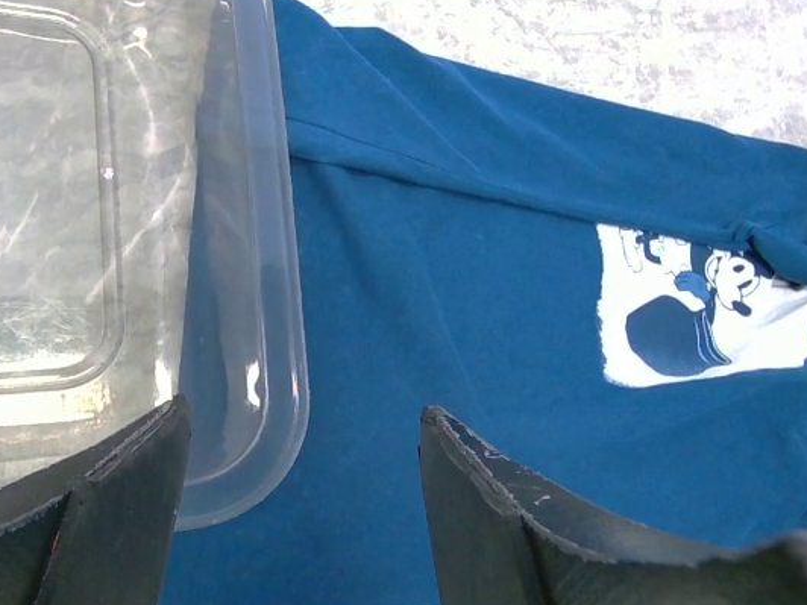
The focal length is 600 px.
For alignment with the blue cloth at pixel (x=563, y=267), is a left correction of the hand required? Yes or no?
no
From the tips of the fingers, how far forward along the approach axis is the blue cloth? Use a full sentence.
To be level with the blue cloth, the gripper must still advance 0.193 meters.
